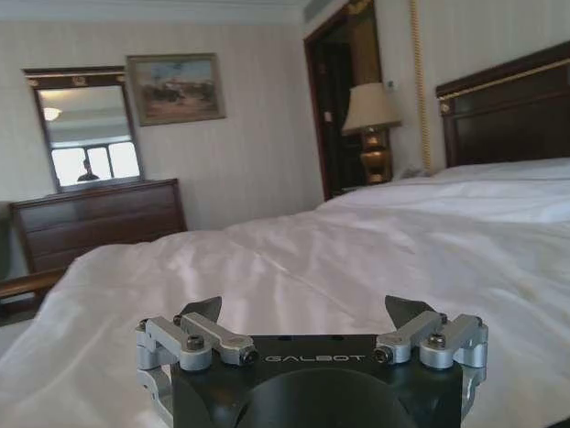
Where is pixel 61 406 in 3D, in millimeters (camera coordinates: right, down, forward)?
(-221, 191, 352)

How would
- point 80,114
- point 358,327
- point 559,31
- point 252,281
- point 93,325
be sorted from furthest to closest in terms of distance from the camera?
point 80,114 → point 559,31 → point 252,281 → point 93,325 → point 358,327

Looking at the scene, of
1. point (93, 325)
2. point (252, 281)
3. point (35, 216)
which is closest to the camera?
point (93, 325)

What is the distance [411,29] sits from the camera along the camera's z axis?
8.123 feet

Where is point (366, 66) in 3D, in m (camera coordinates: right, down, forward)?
(0.661, -1.201, 2.959)

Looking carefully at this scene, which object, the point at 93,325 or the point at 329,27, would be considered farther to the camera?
the point at 329,27

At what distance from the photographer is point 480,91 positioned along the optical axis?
2051mm

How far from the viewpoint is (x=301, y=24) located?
12.423ft

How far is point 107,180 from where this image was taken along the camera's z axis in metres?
3.146

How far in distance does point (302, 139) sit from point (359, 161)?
661 millimetres

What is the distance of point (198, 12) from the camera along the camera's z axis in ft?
11.171

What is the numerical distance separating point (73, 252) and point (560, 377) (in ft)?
9.723

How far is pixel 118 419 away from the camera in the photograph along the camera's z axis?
0.331m

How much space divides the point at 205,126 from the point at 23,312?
218.8cm

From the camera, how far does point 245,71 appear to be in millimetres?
3617

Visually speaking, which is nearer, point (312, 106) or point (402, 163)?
point (402, 163)

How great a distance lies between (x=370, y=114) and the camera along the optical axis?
100.33 inches

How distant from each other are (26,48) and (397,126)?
2.982 metres

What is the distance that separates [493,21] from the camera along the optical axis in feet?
6.414

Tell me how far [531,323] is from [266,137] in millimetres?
3479

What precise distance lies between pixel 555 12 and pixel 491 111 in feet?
1.628

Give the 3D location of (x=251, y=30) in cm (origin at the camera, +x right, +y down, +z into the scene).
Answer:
(-33.2, -182.4, 362.0)

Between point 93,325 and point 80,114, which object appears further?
point 80,114
